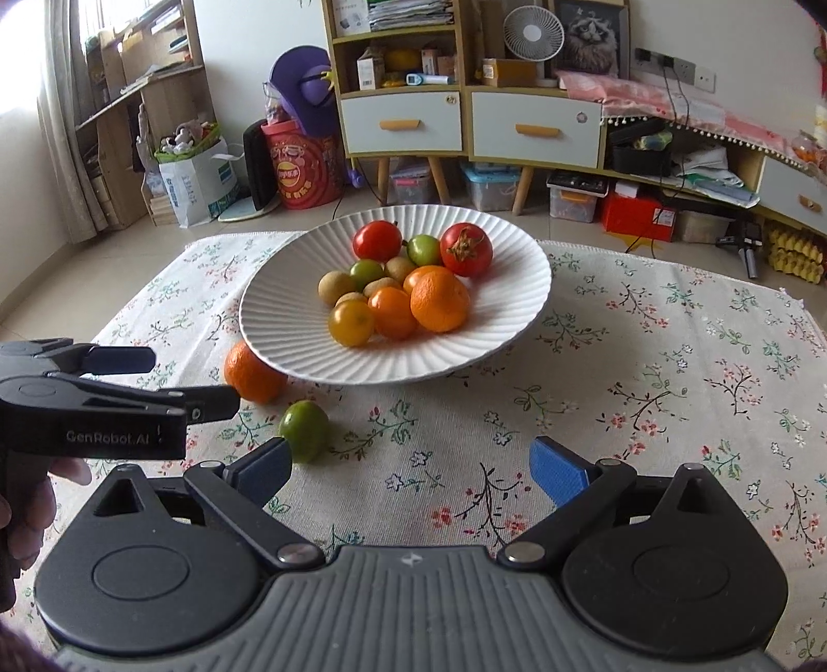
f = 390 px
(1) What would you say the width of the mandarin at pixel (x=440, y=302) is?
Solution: approximately 1.4 inches
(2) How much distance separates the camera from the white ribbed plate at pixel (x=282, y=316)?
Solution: approximately 9.7 inches
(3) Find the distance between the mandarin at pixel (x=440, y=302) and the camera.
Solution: approximately 8.5 inches
